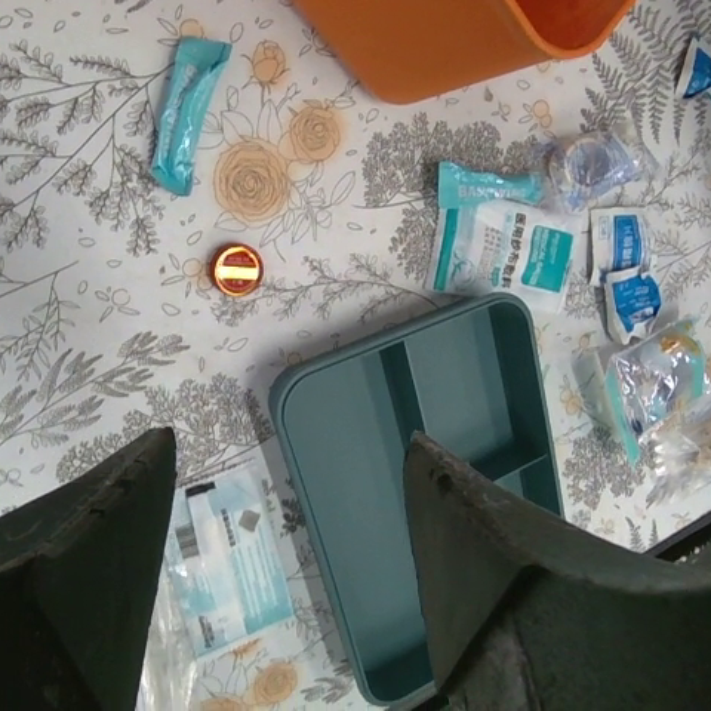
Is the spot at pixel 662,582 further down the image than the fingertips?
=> Yes.
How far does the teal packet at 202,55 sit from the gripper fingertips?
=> Approximately 0.214 m.
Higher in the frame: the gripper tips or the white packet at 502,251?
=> The white packet at 502,251.
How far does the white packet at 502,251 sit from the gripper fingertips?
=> Approximately 0.265 m.
